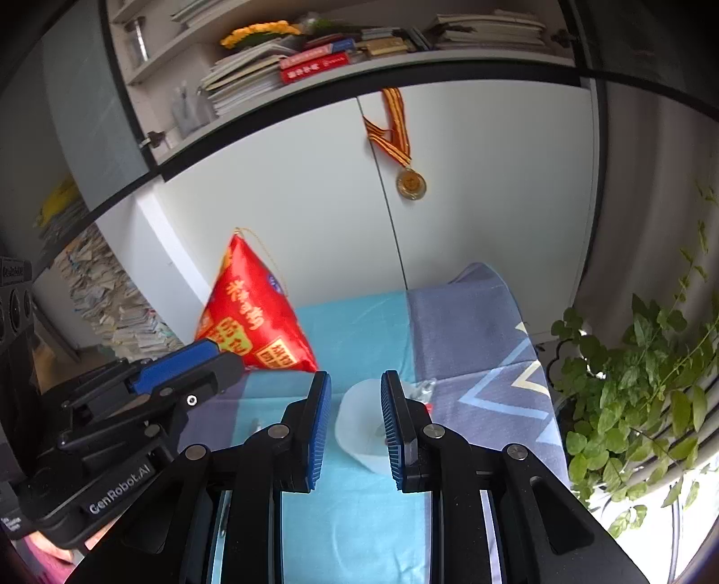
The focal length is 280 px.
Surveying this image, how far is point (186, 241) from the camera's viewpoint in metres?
0.625

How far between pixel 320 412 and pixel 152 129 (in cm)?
79.7

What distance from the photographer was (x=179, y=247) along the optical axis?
0.613m

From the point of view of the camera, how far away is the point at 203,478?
55mm

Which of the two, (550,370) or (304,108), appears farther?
(550,370)

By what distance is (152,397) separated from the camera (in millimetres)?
96

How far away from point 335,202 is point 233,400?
426 millimetres

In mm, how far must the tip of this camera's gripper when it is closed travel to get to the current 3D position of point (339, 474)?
200

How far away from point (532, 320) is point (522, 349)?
22.52 inches

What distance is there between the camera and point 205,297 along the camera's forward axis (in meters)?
0.703

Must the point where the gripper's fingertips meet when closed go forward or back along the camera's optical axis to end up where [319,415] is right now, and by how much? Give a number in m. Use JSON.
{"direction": "back", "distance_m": 0.039}

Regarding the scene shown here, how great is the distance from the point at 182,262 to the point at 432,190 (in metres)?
0.638

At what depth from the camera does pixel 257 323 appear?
334 millimetres

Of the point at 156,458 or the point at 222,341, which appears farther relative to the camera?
the point at 222,341

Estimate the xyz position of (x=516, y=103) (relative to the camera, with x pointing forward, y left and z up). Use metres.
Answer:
(0.361, -0.308, 0.394)

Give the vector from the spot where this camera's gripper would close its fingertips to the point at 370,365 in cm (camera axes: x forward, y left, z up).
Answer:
(23.2, -1.6, -4.1)

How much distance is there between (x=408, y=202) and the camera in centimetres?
54.2

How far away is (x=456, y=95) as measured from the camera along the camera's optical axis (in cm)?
37.5

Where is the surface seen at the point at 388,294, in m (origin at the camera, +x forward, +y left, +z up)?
(0.453, -0.052, 0.021)

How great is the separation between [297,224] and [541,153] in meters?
0.566

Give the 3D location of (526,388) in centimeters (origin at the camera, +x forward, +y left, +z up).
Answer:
(26.6, -19.5, -9.4)

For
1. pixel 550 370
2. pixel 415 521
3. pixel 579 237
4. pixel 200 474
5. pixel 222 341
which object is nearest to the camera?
pixel 200 474

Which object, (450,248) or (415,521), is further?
(450,248)

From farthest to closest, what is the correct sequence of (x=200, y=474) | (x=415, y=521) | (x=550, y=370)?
1. (x=550, y=370)
2. (x=415, y=521)
3. (x=200, y=474)

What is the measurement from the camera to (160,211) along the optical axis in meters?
0.539

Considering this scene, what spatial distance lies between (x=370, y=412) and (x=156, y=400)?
0.182 meters

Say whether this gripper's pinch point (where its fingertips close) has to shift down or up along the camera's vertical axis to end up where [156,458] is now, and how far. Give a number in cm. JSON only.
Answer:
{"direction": "down", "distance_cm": 1.9}
